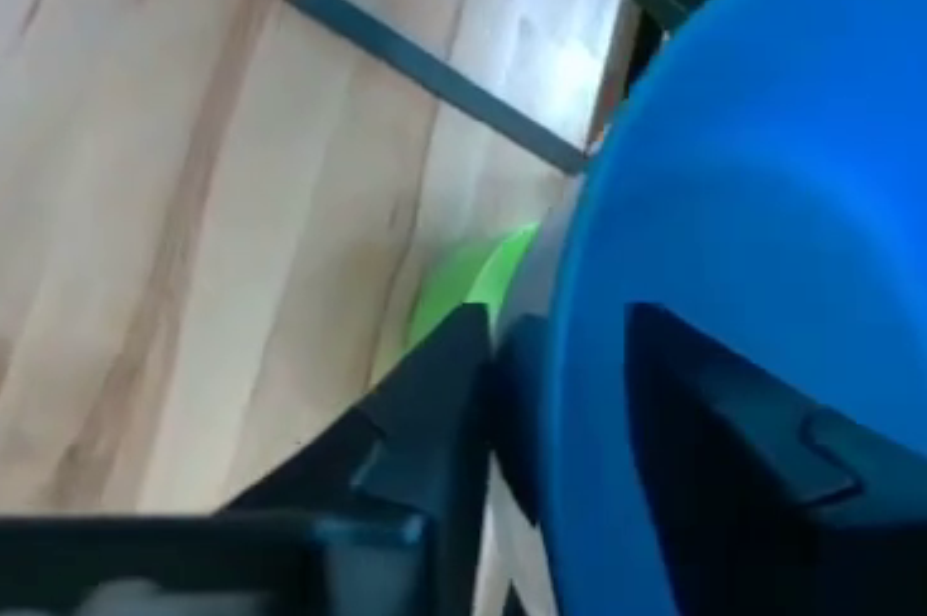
The blue bowl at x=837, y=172 lies at roughly 13.8 cm from the camera.
To line the gripper up with the blue bowl, it needs to move 4.6 cm to the right.
Looking through the wrist camera, the vertical separation between the gripper's forward line and the blue bowl is 1.2 cm up.
